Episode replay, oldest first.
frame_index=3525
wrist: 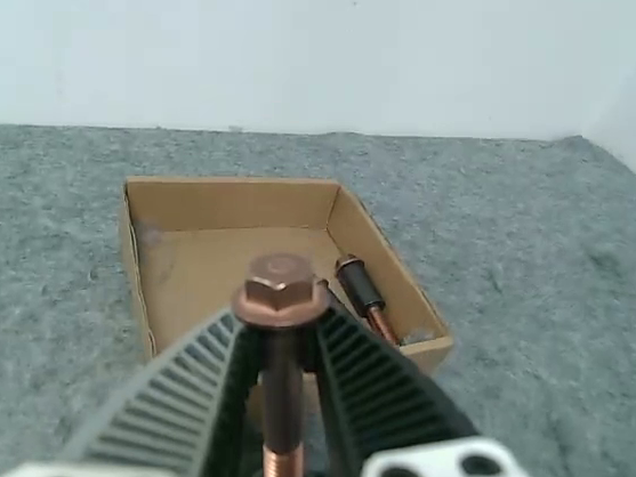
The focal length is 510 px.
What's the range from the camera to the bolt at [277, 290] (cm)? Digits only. 10.8
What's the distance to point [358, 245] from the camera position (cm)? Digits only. 36.0
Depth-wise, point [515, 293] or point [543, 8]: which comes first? point [515, 293]
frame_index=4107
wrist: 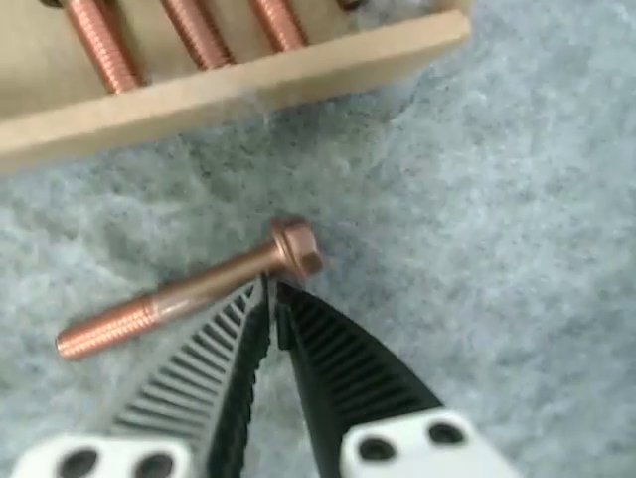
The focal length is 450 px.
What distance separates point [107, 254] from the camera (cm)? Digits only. 12.1
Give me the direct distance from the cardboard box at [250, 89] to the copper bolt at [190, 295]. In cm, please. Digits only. 5.8
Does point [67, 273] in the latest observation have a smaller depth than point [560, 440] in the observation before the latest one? yes
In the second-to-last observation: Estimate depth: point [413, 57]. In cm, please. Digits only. 52.3
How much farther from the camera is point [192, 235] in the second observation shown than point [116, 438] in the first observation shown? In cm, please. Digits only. 4.2
